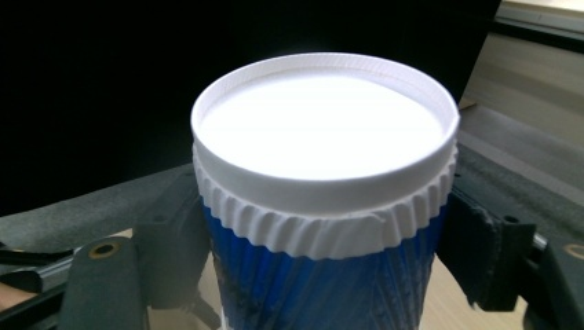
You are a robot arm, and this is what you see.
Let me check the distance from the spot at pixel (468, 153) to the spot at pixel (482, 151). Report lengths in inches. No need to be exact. The real-world distance between the spot at pixel (468, 153) and the spot at pixel (482, 151) is approximately 3 in.
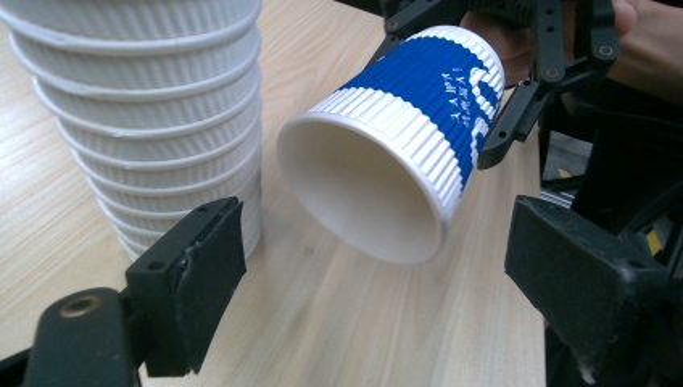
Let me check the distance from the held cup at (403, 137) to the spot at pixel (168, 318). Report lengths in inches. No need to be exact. The real-world distance between the held cup at (403, 137) and the spot at pixel (168, 318) is approximately 3 in.
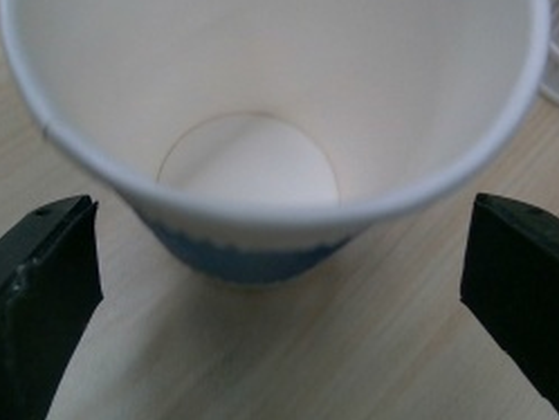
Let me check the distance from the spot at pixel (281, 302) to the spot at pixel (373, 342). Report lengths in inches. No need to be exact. The real-world distance between the spot at pixel (281, 302) and the spot at pixel (373, 342) is approximately 1 in.
